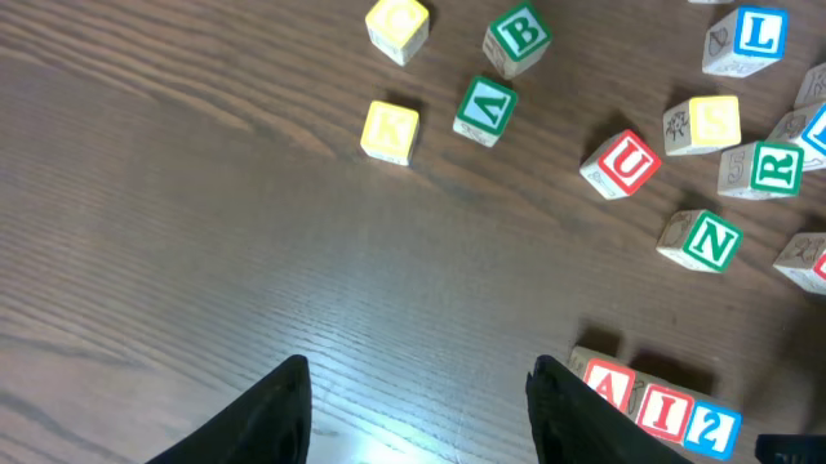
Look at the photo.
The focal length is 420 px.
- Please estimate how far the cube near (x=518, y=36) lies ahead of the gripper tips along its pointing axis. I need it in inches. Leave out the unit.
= 8.4
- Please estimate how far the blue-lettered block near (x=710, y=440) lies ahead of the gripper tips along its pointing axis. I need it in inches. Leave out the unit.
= 4.0
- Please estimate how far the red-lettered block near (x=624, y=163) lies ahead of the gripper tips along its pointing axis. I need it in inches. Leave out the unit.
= 7.0
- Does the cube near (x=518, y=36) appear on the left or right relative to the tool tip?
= right
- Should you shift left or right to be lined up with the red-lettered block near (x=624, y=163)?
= right
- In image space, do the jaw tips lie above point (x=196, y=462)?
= yes
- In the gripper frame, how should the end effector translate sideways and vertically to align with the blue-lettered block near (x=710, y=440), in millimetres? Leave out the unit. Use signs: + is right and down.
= (180, 153)
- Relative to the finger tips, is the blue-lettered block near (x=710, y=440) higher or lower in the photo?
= lower
